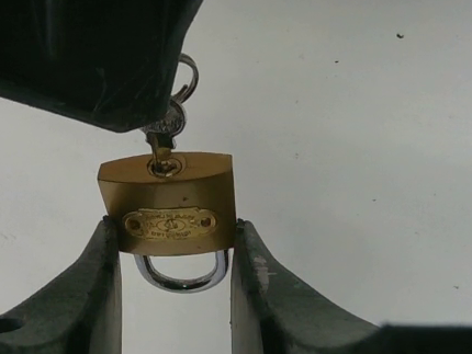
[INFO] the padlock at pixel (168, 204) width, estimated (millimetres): 24
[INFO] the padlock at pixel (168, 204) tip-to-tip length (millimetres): 35
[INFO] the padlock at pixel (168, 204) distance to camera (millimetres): 127
